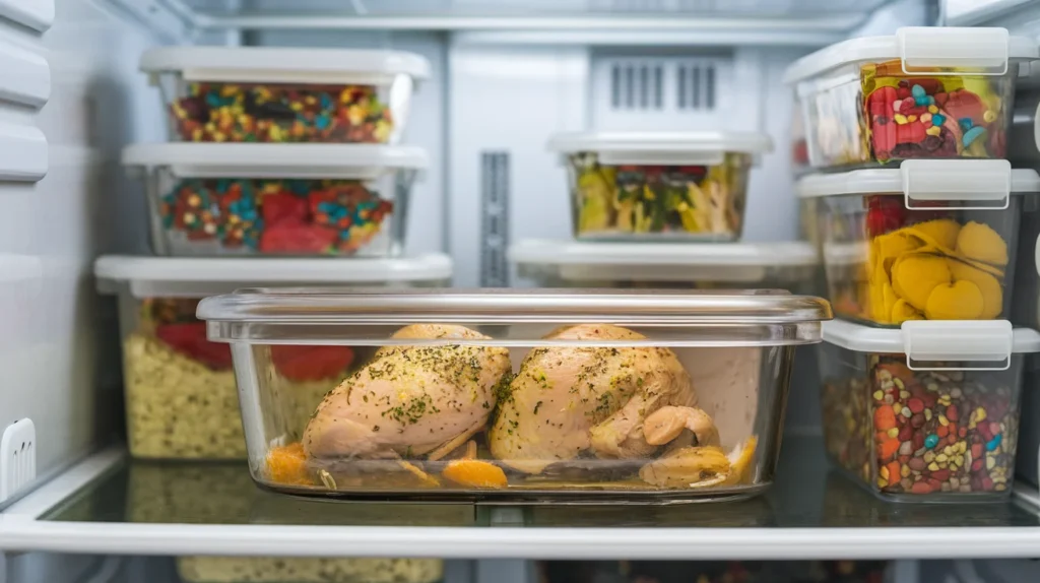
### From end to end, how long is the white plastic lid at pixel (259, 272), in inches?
It's 7.4 in long.

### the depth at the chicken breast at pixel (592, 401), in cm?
Looks like 74.6 cm.

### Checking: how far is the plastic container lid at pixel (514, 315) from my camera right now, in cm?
Depth: 75.4 cm.

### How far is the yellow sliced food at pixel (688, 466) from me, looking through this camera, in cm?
75.4 cm, roughly.

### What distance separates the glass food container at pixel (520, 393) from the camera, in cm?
75.3 cm or so.

